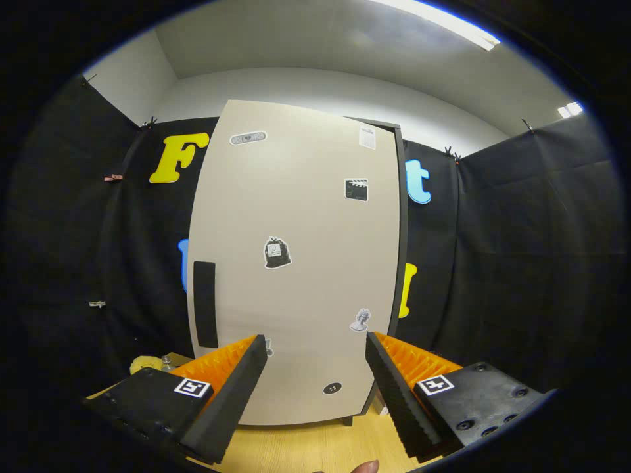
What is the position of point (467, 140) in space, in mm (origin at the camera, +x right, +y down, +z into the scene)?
(1054, -788, 1073)

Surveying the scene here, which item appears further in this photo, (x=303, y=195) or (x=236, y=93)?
(x=236, y=93)

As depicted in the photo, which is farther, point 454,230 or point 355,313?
point 454,230

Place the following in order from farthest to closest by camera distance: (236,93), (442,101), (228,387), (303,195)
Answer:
(442,101)
(236,93)
(303,195)
(228,387)

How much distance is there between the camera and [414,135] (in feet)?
3.352

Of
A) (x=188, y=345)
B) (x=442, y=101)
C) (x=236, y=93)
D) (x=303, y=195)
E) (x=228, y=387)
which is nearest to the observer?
(x=228, y=387)

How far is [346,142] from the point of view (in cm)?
32.7

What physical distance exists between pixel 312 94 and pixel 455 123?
1.025m

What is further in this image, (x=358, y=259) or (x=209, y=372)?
(x=358, y=259)

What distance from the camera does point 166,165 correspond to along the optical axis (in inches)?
29.26

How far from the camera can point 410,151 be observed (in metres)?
0.985

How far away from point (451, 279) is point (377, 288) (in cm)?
88.0

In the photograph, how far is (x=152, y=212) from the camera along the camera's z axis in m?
0.714

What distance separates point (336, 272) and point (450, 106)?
1.797 meters

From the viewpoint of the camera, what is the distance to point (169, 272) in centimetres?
69.8

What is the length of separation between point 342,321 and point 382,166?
0.982 ft

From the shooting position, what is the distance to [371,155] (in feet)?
1.107

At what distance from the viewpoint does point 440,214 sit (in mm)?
954

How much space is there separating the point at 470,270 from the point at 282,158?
1.009m

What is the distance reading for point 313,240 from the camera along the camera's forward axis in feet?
0.990

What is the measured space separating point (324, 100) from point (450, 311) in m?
1.459

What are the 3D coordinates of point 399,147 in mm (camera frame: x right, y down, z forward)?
(156, -194, 352)

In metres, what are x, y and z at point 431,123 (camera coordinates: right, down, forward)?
(0.739, -0.843, 1.055)
